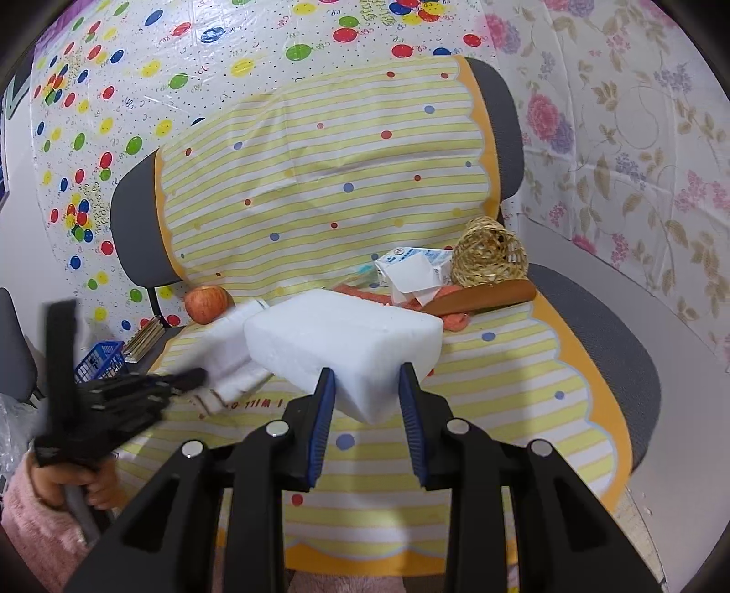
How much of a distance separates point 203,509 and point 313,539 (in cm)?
15.4

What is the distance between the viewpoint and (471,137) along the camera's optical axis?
32.9cm

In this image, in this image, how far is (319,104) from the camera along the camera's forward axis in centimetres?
33.6

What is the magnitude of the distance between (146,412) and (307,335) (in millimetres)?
124

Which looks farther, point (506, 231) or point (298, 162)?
point (298, 162)

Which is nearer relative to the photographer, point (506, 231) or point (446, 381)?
point (446, 381)

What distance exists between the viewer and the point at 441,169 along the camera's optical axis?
0.358 meters

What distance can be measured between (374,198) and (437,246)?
0.126 meters

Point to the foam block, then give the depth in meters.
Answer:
[346, 340], 0.125 meters

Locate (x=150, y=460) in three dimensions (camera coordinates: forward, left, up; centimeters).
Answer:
(20.2, 22.8, -16.2)

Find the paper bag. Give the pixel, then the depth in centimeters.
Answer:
(232, 356), 24.5 centimeters

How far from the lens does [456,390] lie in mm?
224

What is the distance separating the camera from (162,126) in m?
0.405

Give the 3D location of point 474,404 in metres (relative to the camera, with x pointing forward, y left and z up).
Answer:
(0.206, -0.089, -0.078)

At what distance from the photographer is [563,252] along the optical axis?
0.528 metres

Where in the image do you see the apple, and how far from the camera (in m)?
(205, 303), 0.429 m

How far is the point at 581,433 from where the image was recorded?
14.7 centimetres

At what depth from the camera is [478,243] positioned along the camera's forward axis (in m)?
0.299

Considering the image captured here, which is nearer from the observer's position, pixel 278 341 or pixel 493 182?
pixel 278 341

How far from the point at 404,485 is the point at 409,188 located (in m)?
0.366
